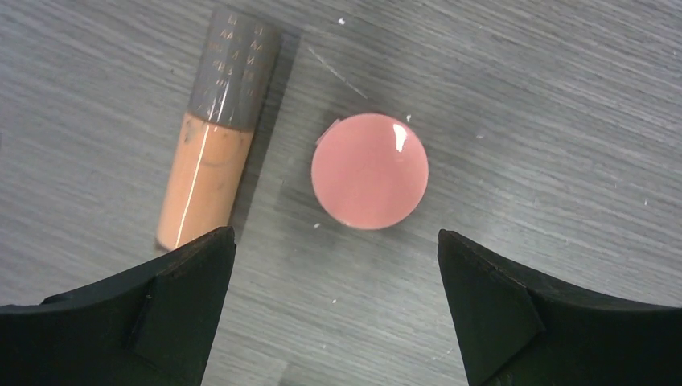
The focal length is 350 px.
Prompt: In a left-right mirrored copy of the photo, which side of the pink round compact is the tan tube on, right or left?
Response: Right

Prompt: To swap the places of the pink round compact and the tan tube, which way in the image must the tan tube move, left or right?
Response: Right

